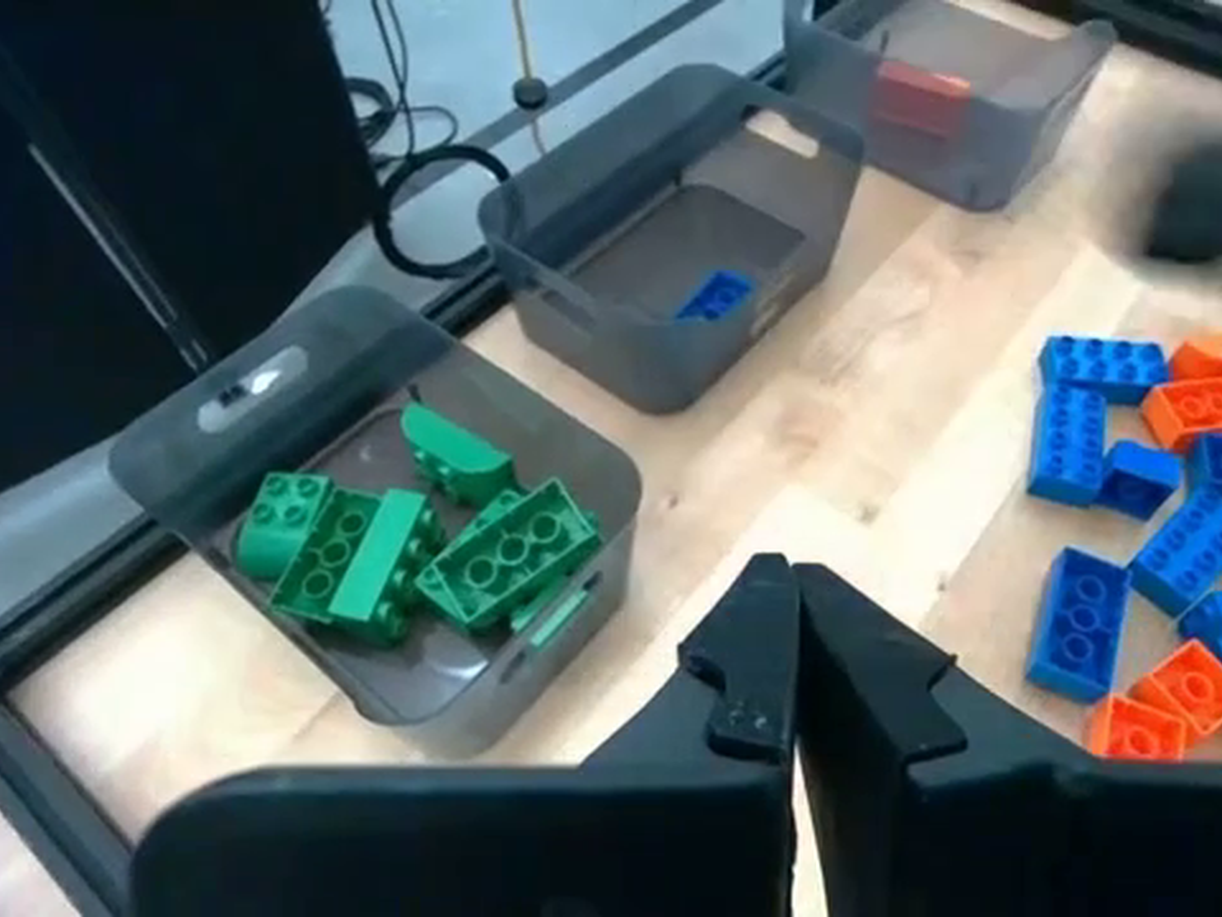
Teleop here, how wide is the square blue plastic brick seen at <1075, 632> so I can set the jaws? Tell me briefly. The breadth of the square blue plastic brick seen at <1075, 632> is about 3.6 centimeters.
